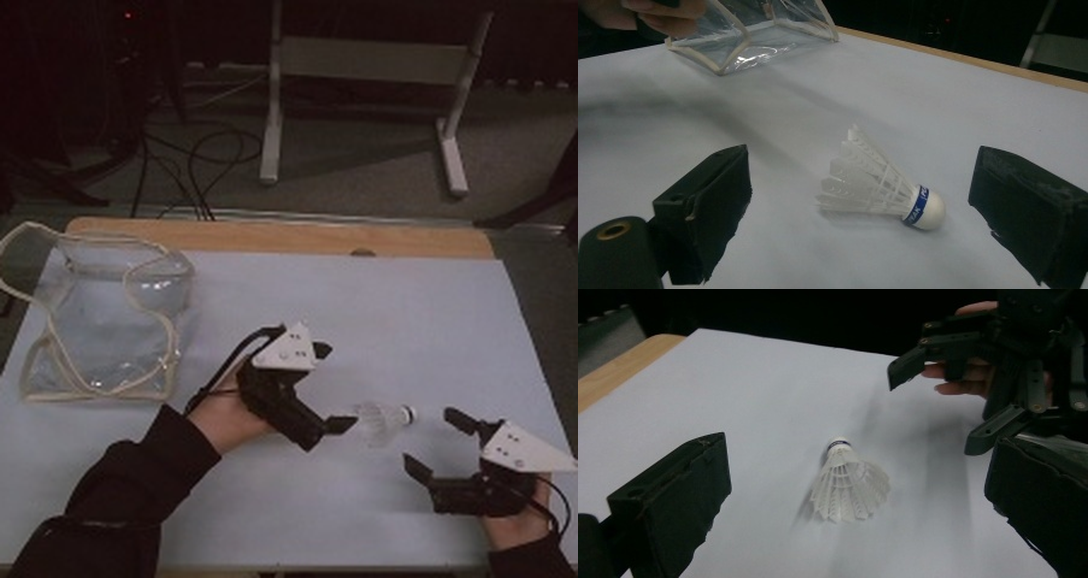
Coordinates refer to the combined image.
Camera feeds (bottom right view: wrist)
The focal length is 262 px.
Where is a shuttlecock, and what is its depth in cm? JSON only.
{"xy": [850, 484], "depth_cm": 24.7}
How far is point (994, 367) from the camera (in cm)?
23.1
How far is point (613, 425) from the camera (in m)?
0.29
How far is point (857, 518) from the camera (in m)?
0.23
